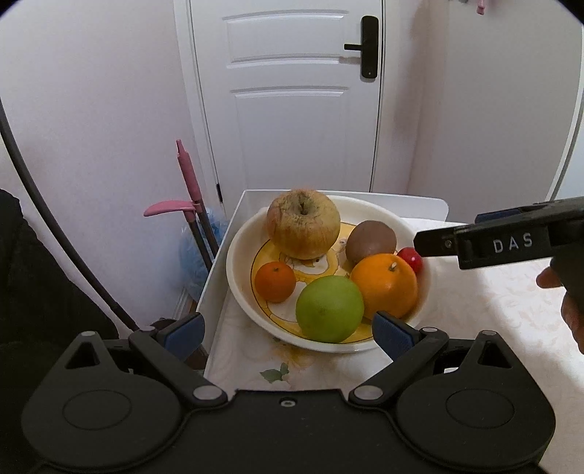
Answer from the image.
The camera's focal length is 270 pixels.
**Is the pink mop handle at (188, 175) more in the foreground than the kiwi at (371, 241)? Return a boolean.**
False

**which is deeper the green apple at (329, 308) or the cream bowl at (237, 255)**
The cream bowl

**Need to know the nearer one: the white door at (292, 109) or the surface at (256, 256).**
The surface at (256, 256)

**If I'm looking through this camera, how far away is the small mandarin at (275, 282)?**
23.1 cm

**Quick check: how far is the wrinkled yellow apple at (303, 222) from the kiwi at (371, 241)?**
6.9 cm

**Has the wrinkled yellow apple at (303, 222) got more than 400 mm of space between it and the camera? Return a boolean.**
False

